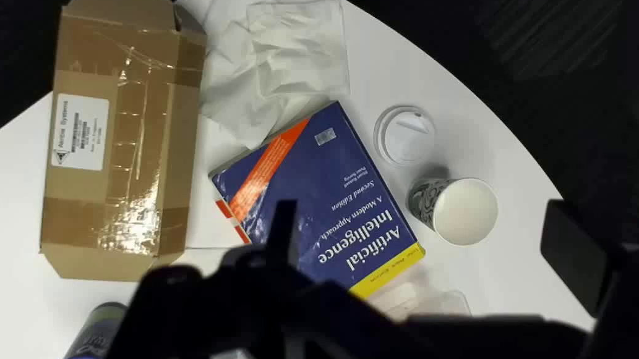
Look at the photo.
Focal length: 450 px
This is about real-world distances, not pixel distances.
What's the distance between the point at (430,0) and the point at (400,206)? Close to 1060 millimetres.
How far is it from the point at (397,0) over to the point at (106,74)? Around 1170 millimetres.
Tell which is farther away: the point at (430,0) or the point at (213,215). The point at (430,0) is the more distant one.
farther from camera: the point at (397,0) or the point at (123,234)? I think the point at (397,0).
What is the distance between the point at (123,234) and the point at (171,236), measured point to point? I'd say 52 millimetres.
The point at (106,74) or the point at (400,206): which one is farther away from the camera? The point at (400,206) sits farther back.
